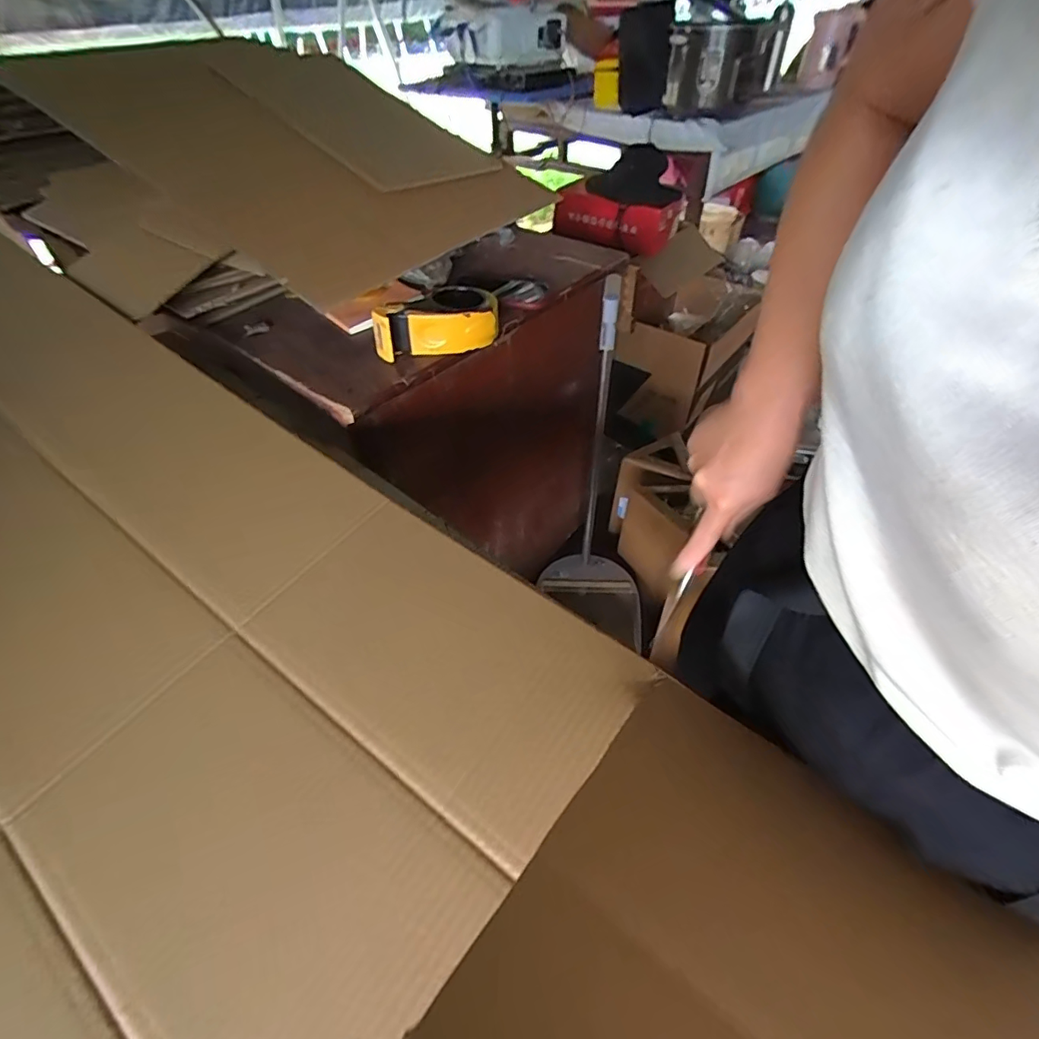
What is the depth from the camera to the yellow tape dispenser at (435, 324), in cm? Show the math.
Edges: (372, 330), (499, 314)
Actual span parallel to the image plane ≈ 18.5 cm
Apparent span = √((499 - 372)² + (330 - 314)²) = 128 px
Focal length ≈ 520 px
Distance from the camera = focal length × actual span / apparent span = 520 × 18.5 / 128 = 75.2 cm
